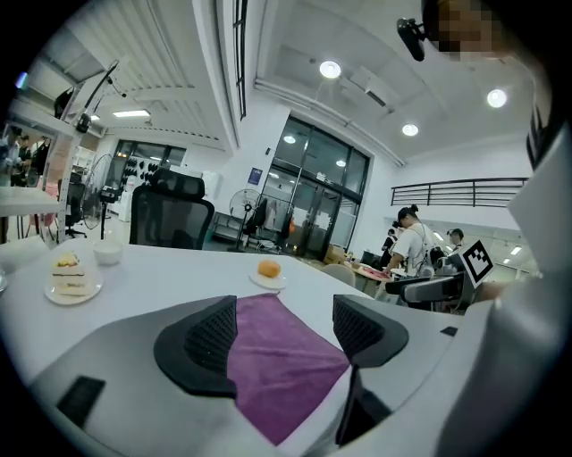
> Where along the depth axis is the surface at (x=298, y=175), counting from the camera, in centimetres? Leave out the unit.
400.9
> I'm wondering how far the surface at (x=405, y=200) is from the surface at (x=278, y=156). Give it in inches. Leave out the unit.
187.7
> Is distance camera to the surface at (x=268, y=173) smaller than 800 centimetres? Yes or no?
Yes.
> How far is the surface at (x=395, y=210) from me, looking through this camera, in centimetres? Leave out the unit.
429.8
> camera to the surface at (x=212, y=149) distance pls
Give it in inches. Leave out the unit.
123.5
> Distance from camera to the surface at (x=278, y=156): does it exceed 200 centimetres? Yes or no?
Yes.
